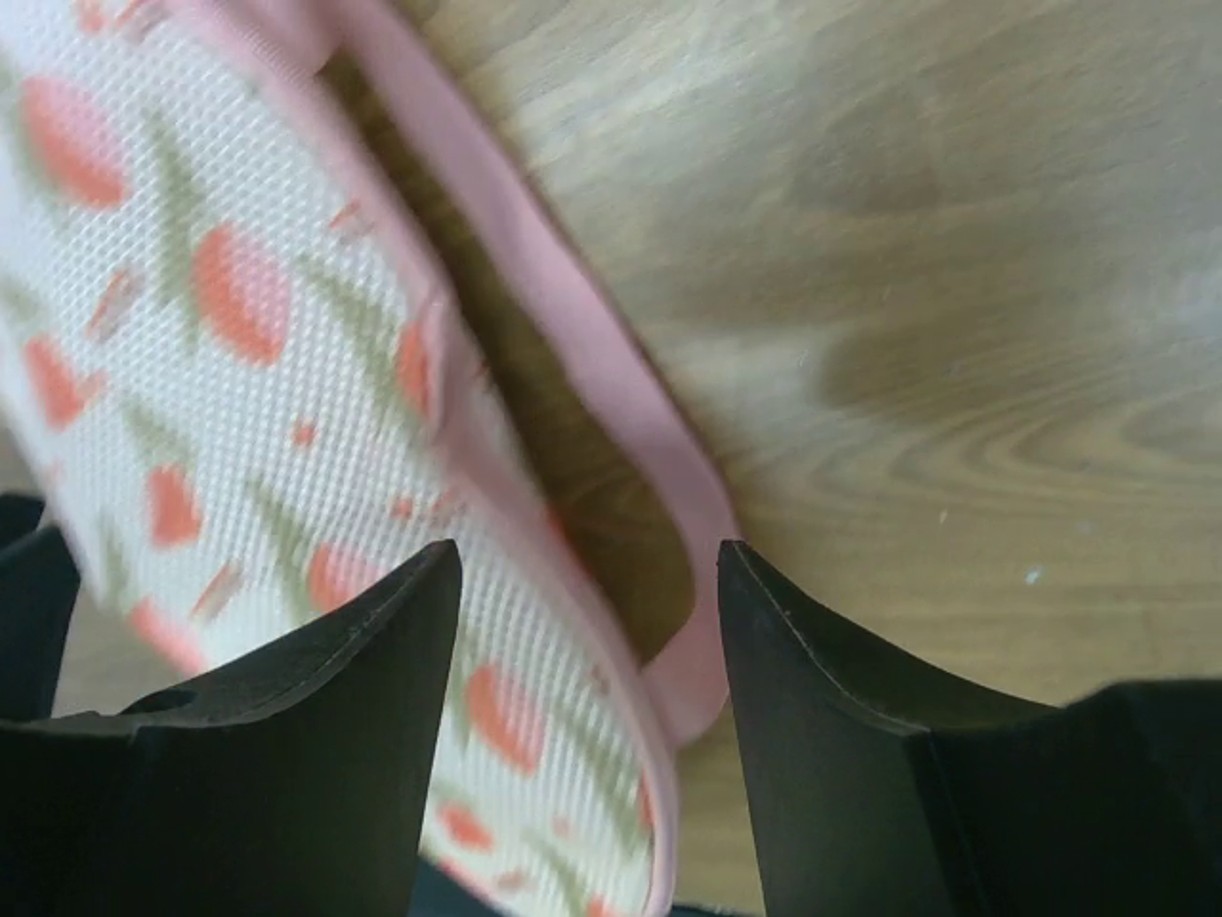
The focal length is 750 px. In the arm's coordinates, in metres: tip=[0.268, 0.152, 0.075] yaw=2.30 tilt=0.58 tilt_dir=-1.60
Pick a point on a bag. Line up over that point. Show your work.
Bag: at (256, 411)
Where the gripper would land: (692, 439)
Error right in the image ≈ -0.085 m
Error up in the image ≈ 0.018 m
Image right, in the arm's axes = (cos(yaw), sin(yaw)) = (cos(2.30), sin(2.30)) = (-0.666, 0.746)
Image up, in the arm's axes = (-sin(yaw), cos(yaw)) = (-0.746, -0.666)
Move = error right × image right + error up × image up = -0.085 × (-0.666, 0.746) + 0.018 × (-0.746, -0.666) = (0.043, -0.075) m
Goal = tip + move = (0.268, 0.152) + (0.043, -0.075) = (0.311, 0.077) m
Length of the move = √(0.043² + (-0.075)²) = 0.086 m
Lined up already (within 0.02 m)? 0.086 ≥ 0.02, so no
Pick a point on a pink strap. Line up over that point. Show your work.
Pink strap: at (430, 109)
Where the gripper would land: (692, 439)
Error right in the image ≈ -0.070 m
Error up in the image ≈ 0.078 m
Image right, in the arm's axes = (cos(yaw), sin(yaw)) = (cos(2.30), sin(2.30)) = (-0.666, 0.746)
Image up, in the arm's axes = (-sin(yaw), cos(yaw)) = (-0.746, -0.666)
Move = error right × image right + error up × image up = -0.070 × (-0.666, 0.746) + 0.078 × (-0.746, -0.666) = (-0.012, -0.104) m
Goal = tip + move = (0.268, 0.152) + (-0.012, -0.104) = (0.256, 0.048) m
Length of the move = √((-0.012)² + (-0.104)²) = 0.105 m
Lined up already (within 0.02 m)? 0.105 ≥ 0.02, so no
